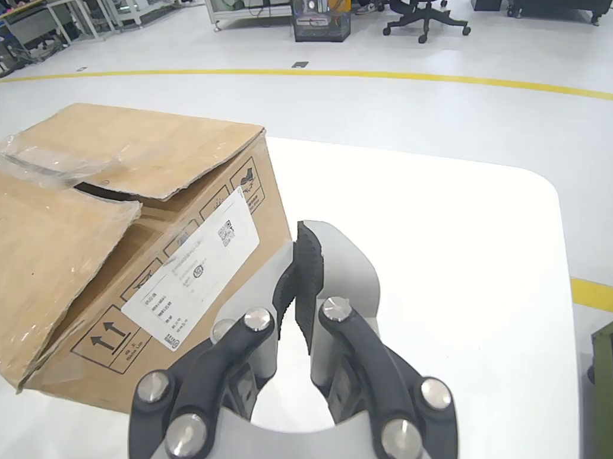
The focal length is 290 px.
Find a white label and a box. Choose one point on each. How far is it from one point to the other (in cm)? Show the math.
White label: at (183, 288), depth ≈ 21.0 cm
Box: at (38, 264), depth ≈ 17.4 cm
Gap in the image plane ≈ 8.0 cm
Depth gap = 21.0 - 17.4 = 3.6 cm
Total distance = √(gap in the image plane² + depth gap²) = √(8.0² + 3.6²) = 8.8 cm
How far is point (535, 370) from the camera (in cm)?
24.2
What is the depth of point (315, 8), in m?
2.319
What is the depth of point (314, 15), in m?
2.354
